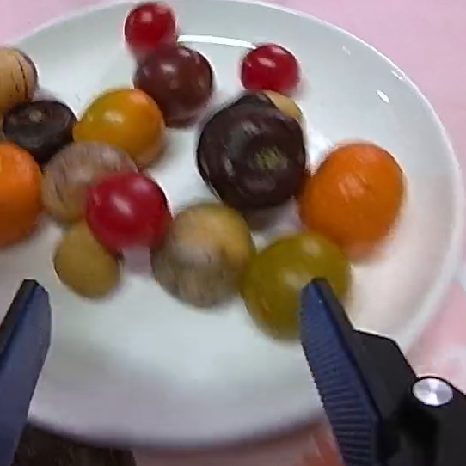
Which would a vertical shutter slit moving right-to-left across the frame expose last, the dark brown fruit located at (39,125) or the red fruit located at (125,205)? the dark brown fruit
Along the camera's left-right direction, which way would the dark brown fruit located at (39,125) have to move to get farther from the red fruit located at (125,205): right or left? left
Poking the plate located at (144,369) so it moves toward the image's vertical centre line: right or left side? left
